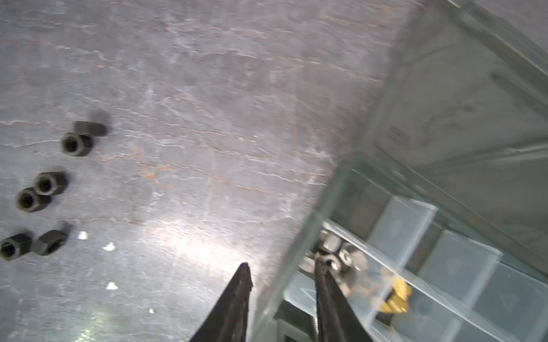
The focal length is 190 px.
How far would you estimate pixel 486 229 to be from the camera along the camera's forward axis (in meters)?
0.229

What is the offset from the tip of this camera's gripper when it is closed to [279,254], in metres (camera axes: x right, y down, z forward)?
(-0.003, 0.042, 0.123)

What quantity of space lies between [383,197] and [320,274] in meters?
0.169

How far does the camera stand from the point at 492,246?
179 mm

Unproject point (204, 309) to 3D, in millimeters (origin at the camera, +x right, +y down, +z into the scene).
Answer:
(-82, 150, 216)

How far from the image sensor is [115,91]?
202mm

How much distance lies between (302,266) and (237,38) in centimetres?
23.1

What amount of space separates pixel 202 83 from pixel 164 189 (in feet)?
0.374

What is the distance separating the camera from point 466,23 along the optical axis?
218 millimetres

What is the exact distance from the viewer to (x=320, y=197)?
0.217m

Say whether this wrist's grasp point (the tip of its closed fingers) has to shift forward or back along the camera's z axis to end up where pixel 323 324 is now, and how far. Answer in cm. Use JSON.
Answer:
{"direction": "back", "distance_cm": 1.7}

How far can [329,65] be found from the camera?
0.212 meters

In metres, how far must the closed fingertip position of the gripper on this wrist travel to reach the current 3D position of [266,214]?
0.122

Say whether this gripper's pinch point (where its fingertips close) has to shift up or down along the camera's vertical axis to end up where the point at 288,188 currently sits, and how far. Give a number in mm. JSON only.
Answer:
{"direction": "up", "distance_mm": 28}

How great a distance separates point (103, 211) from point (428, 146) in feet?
1.197

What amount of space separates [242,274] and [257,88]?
0.577 ft

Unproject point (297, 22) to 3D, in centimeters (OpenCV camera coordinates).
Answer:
(2.2, -14.5, 20.9)

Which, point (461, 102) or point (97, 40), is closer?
point (97, 40)

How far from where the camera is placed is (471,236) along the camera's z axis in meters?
0.193

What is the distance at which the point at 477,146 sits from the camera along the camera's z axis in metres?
0.224

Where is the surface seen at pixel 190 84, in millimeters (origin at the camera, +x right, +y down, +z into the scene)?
(-92, -81, 205)

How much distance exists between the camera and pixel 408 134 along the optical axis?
8.62 inches

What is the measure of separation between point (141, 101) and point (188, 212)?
0.395 ft
